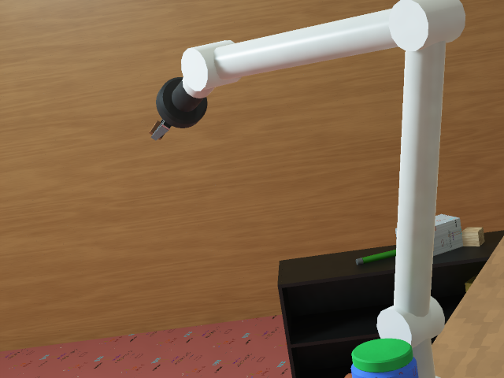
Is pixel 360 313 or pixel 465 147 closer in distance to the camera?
pixel 360 313

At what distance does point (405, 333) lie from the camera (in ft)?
4.36

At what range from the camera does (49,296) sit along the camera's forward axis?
4432 millimetres

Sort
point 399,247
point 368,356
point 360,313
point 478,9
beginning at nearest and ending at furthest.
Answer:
point 368,356
point 399,247
point 360,313
point 478,9

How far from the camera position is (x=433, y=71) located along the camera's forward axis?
1212 millimetres

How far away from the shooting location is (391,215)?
4.28 meters

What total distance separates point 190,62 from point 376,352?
1.587 feet

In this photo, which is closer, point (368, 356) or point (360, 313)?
point (368, 356)

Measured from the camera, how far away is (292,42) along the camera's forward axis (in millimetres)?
1325

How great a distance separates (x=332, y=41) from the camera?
1280 millimetres

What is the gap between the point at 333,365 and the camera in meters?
2.61

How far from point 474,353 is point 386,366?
382 millimetres

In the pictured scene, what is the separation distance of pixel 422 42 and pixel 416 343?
400 millimetres

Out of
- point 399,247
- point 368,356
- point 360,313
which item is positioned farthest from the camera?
point 360,313

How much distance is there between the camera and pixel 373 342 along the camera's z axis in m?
1.27

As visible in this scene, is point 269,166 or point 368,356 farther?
point 269,166

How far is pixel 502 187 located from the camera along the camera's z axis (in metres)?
4.23

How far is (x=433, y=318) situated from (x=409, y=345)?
0.382 feet

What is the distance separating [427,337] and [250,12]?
292.3 centimetres

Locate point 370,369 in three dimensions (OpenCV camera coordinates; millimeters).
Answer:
(139, 213, 1217)

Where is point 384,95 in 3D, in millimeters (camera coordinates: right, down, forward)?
(535, -376, 4170)

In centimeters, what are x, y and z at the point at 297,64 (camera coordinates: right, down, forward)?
(5.9, -16.1, 134.7)

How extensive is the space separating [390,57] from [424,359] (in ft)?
9.51
